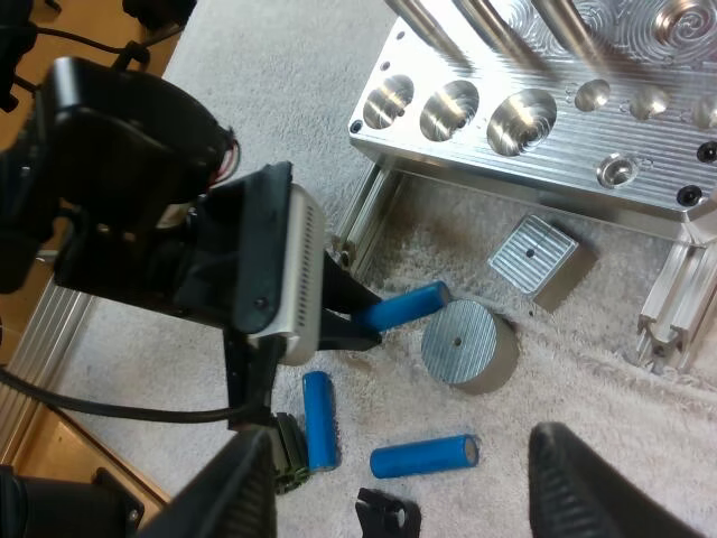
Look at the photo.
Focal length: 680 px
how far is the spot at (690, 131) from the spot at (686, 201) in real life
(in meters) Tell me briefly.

Going straight from the spot at (686, 201) to the spot at (690, 131) covers 0.035 m.

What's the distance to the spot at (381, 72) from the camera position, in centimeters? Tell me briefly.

Relative to the camera, the spot at (381, 72) sits at a depth of 45.7 cm.

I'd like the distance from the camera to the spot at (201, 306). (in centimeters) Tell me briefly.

Looking through the camera, the spot at (201, 306) is about 35.2 cm away.

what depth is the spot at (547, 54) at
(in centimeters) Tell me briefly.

Seen from the camera, the spot at (547, 54) lies at a depth of 37.9 cm.

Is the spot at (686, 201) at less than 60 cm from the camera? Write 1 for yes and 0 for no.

1

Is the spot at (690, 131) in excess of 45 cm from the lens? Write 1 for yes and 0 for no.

0

